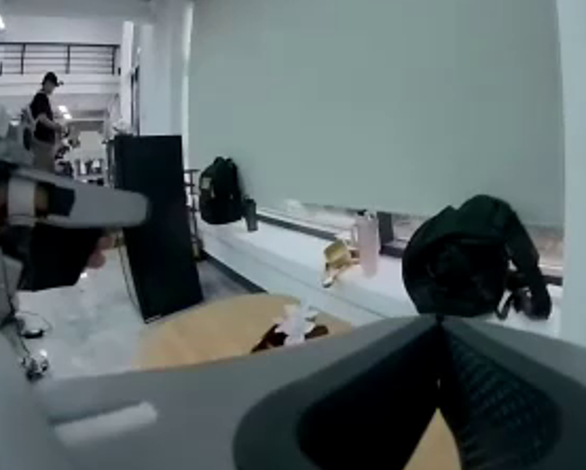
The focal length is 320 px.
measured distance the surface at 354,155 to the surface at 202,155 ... 6.9 feet.
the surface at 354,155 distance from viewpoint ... 4.6 feet.
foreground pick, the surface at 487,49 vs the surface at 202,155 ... The surface at 487,49.
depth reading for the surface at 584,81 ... 1.4 feet.
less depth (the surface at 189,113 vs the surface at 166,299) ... The surface at 166,299.
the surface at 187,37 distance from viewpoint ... 10.4 feet.
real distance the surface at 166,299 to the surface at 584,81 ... 7.4 feet.
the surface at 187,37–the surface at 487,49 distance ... 10.8 feet.
